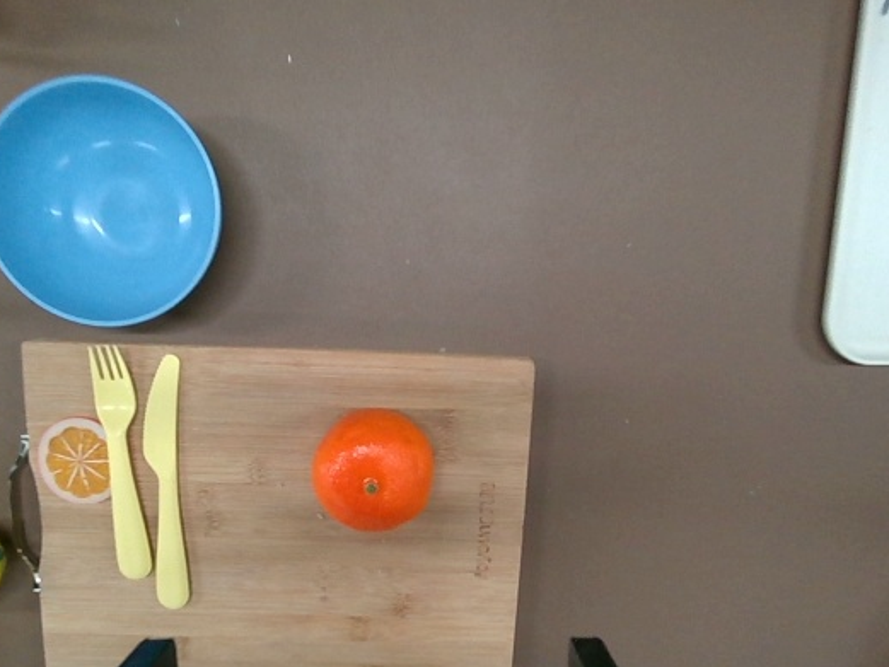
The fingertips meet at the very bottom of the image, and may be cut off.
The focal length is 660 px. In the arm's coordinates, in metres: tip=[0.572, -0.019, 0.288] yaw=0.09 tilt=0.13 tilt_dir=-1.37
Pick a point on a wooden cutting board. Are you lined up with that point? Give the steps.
Wooden cutting board: pixel (302, 599)
Going straight down, the gripper lands at: (393, 420)
Offset right in the image: about -0.066 m
Offset up in the image: about -0.135 m
Image right, in the arm's axes = (cos(yaw), sin(yaw)) = (cos(0.09), sin(0.09)) = (0.996, 0.090)
Image up, in the arm's axes = (-sin(yaw), cos(yaw)) = (-0.090, 0.996)
Move = offset right * image right + offset up * image up = -0.066 * (0.996, 0.090) + (-0.135) * (-0.090, 0.996) = (-0.054, -0.140) m
Goal = tip + move = (0.572, -0.019) + (-0.054, -0.140) = (0.518, -0.159) m
Distance to move = sqrt((-0.054)^2 + (-0.140)^2) = 0.150 m
Lined up (within 0.02 m)? 0.150 >= 0.02, so no
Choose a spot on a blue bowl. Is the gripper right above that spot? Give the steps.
Blue bowl: pixel (98, 200)
Going straight down, the gripper lands at: (393, 420)
Offset right in the image: about -0.179 m
Offset up in the image: about 0.135 m
Image right, in the arm's axes = (cos(yaw), sin(yaw)) = (cos(0.09), sin(0.09)) = (0.996, 0.090)
Image up, in the arm's axes = (-sin(yaw), cos(yaw)) = (-0.090, 0.996)
Move = offset right * image right + offset up * image up = -0.179 * (0.996, 0.090) + 0.135 * (-0.090, 0.996) = (-0.190, 0.118) m
Goal = tip + move = (0.572, -0.019) + (-0.190, 0.118) = (0.382, 0.099) m
Distance to move = sqrt((-0.190)^2 + 0.118^2) = 0.224 m
Lined up (within 0.02 m)? 0.224 >= 0.02, so no
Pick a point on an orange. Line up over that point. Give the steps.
Orange: pixel (374, 456)
Going straight down, the gripper lands at: (393, 420)
Offset right in the image: about -0.010 m
Offset up in the image: about -0.016 m
Image right, in the arm's axes = (cos(yaw), sin(yaw)) = (cos(0.09), sin(0.09)) = (0.996, 0.090)
Image up, in the arm's axes = (-sin(yaw), cos(yaw)) = (-0.090, 0.996)
Move = offset right * image right + offset up * image up = -0.010 * (0.996, 0.090) + (-0.016) * (-0.090, 0.996) = (-0.009, -0.017) m
Goal = tip + move = (0.572, -0.019) + (-0.009, -0.017) = (0.563, -0.036) m
Distance to move = sqrt((-0.009)^2 + (-0.017)^2) = 0.019 m
Lined up already (within 0.02 m)? 0.019 < 0.02, so yes
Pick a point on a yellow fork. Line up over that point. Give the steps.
Yellow fork: pixel (113, 388)
Going straight down, the gripper lands at: (393, 420)
Offset right in the image: about -0.179 m
Offset up in the image: about 0.018 m
Image right, in the arm's axes = (cos(yaw), sin(yaw)) = (cos(0.09), sin(0.09)) = (0.996, 0.090)
Image up, in the arm's axes = (-sin(yaw), cos(yaw)) = (-0.090, 0.996)
Move = offset right * image right + offset up * image up = -0.179 * (0.996, 0.090) + 0.018 * (-0.090, 0.996) = (-0.180, 0.002) m
Goal = tip + move = (0.572, -0.019) + (-0.180, 0.002) = (0.392, -0.017) m
Distance to move = sqrt((-0.180)^2 + 0.002^2) = 0.180 m
Lined up already (within 0.02 m)? 0.180 >= 0.02, so no
